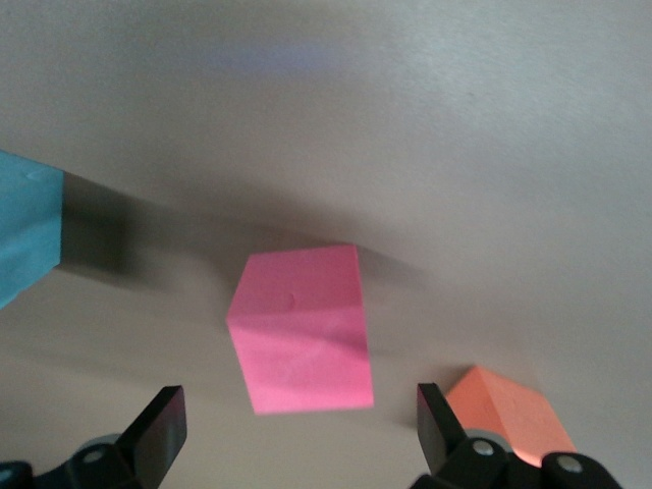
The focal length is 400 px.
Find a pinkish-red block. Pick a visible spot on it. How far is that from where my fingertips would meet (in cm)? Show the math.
Where the fingertips would meet: at (302, 389), depth ~ 16.4 cm
Pinkish-red block: at (295, 318), depth ~ 16.5 cm
Forward = object depth - fingertip depth = 16.5 - 16.4 = 0.1 cm
Right of the fingertips ~ -0.3 cm
Down from the fingertips ~ -3.0 cm
Total distance = sqrt(forward**2 + right**2 + down**2) = sqrt(0.1**2 + (-0.3)**2 + (-3.0)**2) = 3.0 cm
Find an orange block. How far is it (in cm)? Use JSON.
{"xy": [487, 401], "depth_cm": 23.1}
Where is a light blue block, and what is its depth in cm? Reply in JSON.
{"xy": [31, 183], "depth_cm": 17.9}
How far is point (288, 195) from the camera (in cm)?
20.1
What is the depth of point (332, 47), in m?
0.17
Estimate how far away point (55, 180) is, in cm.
19.6
